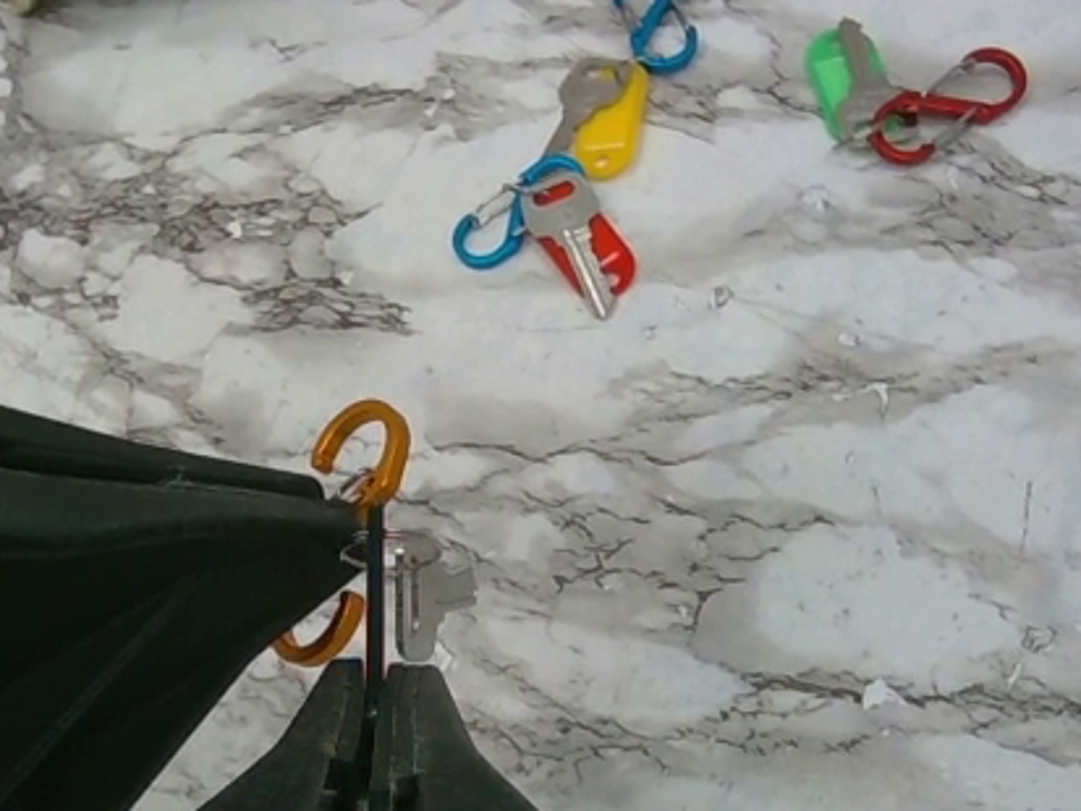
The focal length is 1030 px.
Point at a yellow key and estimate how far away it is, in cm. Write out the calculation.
Pixel: (608, 142)
Edge pixels: (587, 170), (648, 92)
Size in the image = √((648 - 587)² + (170 - 92)²) = 99 px
True size ≈ 3.5 cm
Depth = focal length × true size / size in the image = 1030 × 3.5 / 99 = 36.4 cm
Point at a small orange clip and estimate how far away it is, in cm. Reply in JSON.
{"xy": [380, 482], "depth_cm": 18.5}
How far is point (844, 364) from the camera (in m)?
0.31
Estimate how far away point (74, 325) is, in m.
0.40
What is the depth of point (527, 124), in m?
0.37
